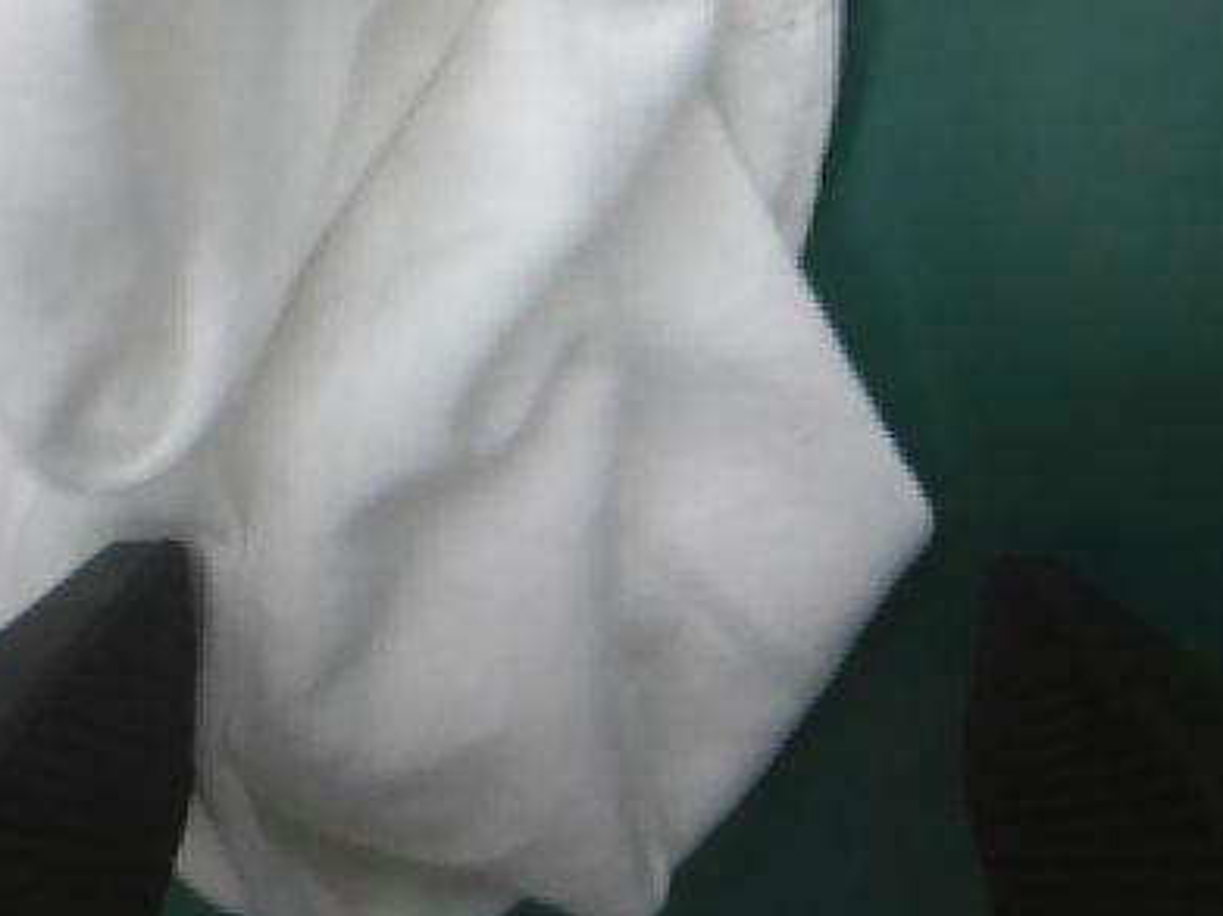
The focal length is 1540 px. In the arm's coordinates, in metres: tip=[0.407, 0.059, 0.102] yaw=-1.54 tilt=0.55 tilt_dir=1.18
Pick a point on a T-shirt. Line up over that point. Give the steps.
T-shirt: pixel (355, 201)
Where the gripper would land: (628, 625)
Gap right in the picture: about -0.020 m
Gap up in the picture: about 0.036 m
Picture right, in the arm's axes = (cos(yaw), sin(yaw)) = (cos(-1.54), sin(-1.54)) = (0.031, -1.000)
Picture up, in the arm's axes = (-sin(yaw), cos(yaw)) = (1.000, 0.031)
Move = gap right * picture right + gap up * picture up = -0.020 * (0.031, -1.000) + 0.036 * (1.000, 0.031) = (0.035, 0.021) m
Target = tip + move = (0.407, 0.059) + (0.035, 0.021) = (0.442, 0.080) m
Distance to move = sqrt(0.035^2 + 0.021^2) = 0.041 m
Already lined up (within 0.02 m)? 0.041 >= 0.02, so no
